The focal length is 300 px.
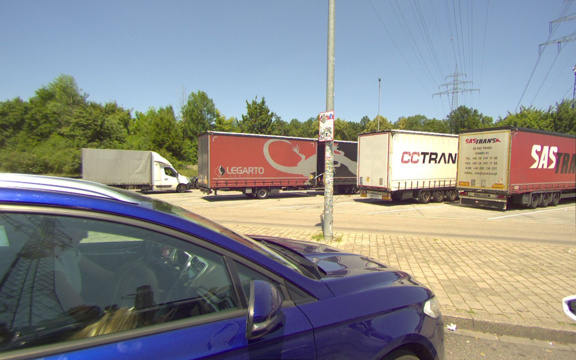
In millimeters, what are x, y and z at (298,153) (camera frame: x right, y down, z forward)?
(562, -1897, 20389)

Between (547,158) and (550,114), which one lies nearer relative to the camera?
(547,158)

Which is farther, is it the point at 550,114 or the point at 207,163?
the point at 550,114

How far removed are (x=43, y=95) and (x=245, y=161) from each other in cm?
4336

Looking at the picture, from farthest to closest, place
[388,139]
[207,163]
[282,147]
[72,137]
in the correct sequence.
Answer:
[72,137] > [282,147] > [207,163] > [388,139]

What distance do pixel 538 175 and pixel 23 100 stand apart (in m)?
58.4

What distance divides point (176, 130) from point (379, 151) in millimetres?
28779

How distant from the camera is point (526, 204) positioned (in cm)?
1588

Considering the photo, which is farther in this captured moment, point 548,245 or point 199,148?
point 199,148

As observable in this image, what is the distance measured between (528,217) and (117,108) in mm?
50963

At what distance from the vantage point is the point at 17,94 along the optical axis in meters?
39.5

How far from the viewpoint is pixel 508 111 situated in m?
40.0

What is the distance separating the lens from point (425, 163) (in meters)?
17.4

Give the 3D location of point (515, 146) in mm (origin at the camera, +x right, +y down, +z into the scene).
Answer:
(11068, -1667, 14516)

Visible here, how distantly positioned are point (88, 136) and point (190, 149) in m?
11.7

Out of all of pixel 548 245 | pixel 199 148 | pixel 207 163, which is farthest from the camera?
pixel 199 148

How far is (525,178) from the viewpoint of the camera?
50.0ft

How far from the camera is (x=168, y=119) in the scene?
37.3 m

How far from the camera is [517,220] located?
11.3 m

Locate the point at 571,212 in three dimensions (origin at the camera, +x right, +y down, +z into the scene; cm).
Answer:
(1299, 134, 1366)

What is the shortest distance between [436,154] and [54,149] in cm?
4012

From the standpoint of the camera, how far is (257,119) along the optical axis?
4325 cm

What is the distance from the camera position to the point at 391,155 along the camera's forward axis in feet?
52.2
